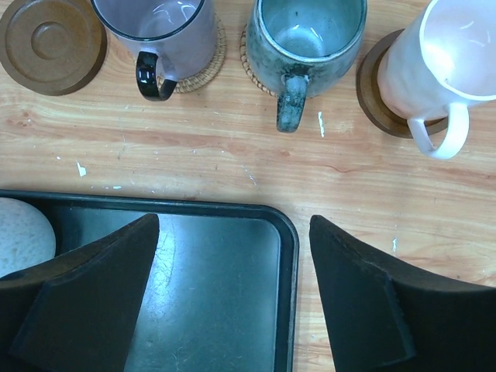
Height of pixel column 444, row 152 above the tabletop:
8.1 cm.
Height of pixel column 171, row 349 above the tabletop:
0.0 cm.
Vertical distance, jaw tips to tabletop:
15.9 cm.
